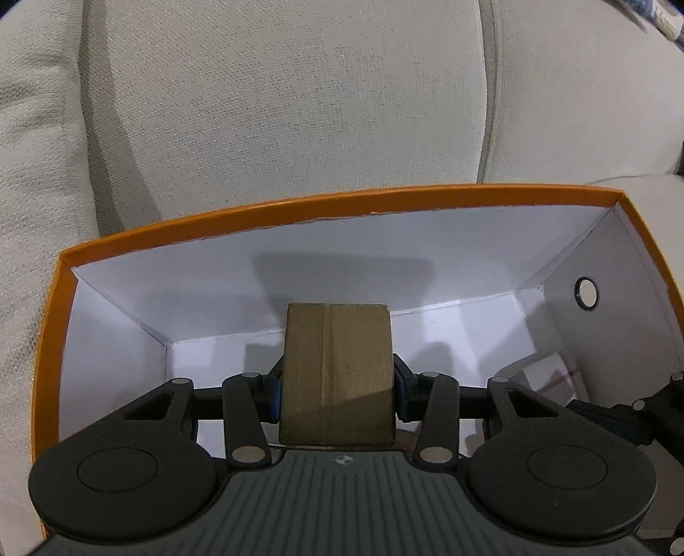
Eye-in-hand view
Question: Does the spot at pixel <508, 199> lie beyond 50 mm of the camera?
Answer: Yes.

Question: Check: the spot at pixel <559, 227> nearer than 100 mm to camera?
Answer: No.

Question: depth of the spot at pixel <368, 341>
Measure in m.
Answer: Roughly 0.111 m.

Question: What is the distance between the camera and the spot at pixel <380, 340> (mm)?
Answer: Roughly 111 mm.

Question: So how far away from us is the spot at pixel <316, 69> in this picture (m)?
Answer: Roughly 0.187 m.

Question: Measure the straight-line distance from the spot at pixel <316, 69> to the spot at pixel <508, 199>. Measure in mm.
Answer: Roughly 161 mm.

